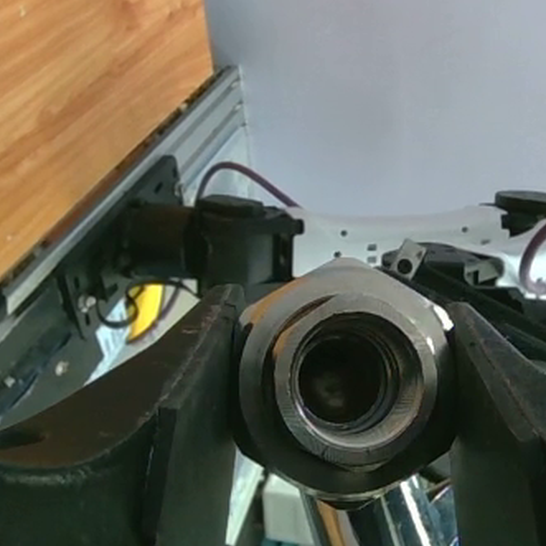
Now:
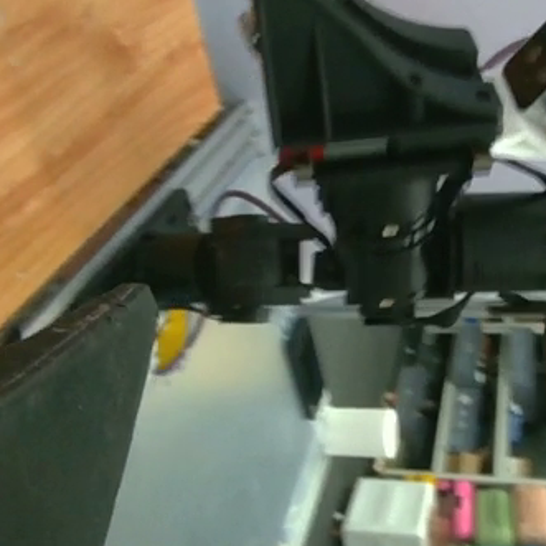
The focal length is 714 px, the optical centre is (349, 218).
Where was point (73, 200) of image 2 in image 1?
[66, 161]
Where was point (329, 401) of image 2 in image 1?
hidden
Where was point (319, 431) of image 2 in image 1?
hidden
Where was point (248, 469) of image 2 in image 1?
hidden
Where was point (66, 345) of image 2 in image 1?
on the gripper
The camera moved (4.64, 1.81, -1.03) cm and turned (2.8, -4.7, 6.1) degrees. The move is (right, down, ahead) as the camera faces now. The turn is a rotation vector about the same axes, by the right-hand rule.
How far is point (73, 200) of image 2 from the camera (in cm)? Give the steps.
In image 1: (66, 161)
Lens distortion: small
Corrected for the turn = (66, 161) rotated by (-2.8, 4.7, -6.1) degrees = (130, 223)
Parallax in x = 130 - 73 = 57 px
Pixels from centre = 130 - 349 = -219 px
Depth = (focal length * move right - pixels from centre * move ahead) / parallax = (714 * 4.64 - (-219) * (-1.03)) / 57 = (3312.96 - 225.57) / 57 = 3087.39 / 57 = 54.2 cm
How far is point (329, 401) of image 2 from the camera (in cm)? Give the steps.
In image 1: hidden, so can't triangulate
Estimated depth ≈ 112.8 cm
